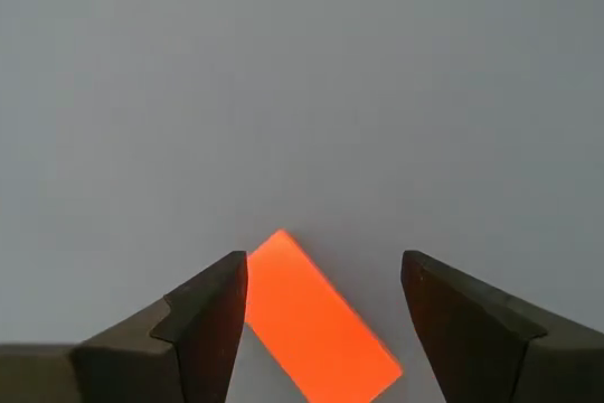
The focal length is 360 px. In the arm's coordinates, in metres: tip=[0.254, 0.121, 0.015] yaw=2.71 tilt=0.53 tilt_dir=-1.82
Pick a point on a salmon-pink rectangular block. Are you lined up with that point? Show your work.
Salmon-pink rectangular block: at (319, 340)
Where the gripper would land: (325, 268)
Gap right in the image ~ -0.003 m
Gap up in the image ~ -0.023 m
Image right, in the arm's axes = (cos(yaw), sin(yaw)) = (cos(2.71), sin(2.71)) = (-0.908, 0.418)
Image up, in the arm's axes = (-sin(yaw), cos(yaw)) = (-0.418, -0.908)
Move = gap right * image right + gap up * image up = -0.003 * (-0.908, 0.418) + (-0.023) * (-0.418, -0.908) = (0.012, 0.020) m
Goal = tip + move = (0.254, 0.121) + (0.012, 0.020) = (0.266, 0.141) m
Distance to move = sqrt(0.012**2 + 0.020**2) = 0.023 m
Lined up (within 0.02 m)? 0.023 >= 0.02, so no
